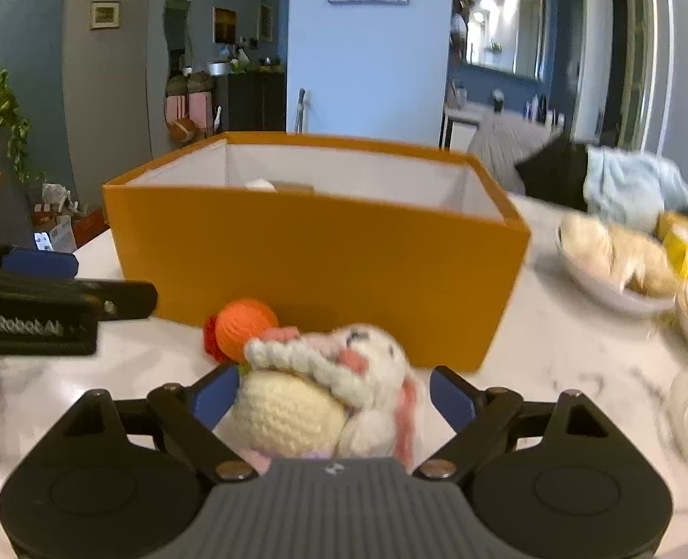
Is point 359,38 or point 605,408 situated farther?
point 359,38

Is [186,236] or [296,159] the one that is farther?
[296,159]

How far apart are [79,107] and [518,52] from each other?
2.90 metres

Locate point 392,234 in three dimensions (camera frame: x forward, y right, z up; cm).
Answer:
(19.2, 2.7, 2.5)

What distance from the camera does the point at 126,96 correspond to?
189.6 cm

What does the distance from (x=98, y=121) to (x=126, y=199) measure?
2.33m

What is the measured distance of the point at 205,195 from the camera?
20.4 cm

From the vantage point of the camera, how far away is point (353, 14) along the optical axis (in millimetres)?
1521

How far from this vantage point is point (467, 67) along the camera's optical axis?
1.94 meters

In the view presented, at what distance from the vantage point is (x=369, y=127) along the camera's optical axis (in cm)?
188.6

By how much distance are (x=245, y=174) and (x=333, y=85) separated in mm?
1685

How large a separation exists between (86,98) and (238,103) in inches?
56.14

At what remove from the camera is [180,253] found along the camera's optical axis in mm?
231

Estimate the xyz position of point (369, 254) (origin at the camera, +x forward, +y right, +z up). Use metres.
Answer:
(0.201, 0.015, 0.014)

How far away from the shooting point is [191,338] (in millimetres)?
254

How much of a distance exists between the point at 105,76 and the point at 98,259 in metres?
2.26

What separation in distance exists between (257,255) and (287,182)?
8.40 inches

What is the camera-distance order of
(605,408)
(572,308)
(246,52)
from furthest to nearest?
1. (246,52)
2. (572,308)
3. (605,408)

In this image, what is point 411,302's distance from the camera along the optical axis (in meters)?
0.21

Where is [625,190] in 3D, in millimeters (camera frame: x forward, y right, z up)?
(556, 607, 200)

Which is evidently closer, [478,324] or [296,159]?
[478,324]

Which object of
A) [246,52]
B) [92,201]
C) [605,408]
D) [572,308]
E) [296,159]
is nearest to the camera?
[605,408]

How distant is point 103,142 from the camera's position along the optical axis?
181.8 centimetres
